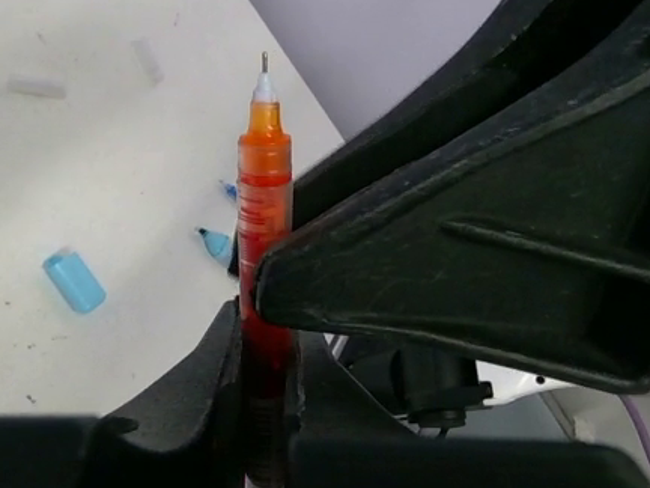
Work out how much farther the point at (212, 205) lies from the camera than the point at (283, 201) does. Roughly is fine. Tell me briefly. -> Looks like 17in.
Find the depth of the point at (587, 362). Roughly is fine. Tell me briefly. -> It's roughly 5in from the lens.
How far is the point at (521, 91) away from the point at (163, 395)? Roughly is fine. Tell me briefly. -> Best guess: 4in.
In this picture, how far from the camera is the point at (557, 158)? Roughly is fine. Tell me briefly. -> The depth is 4in.
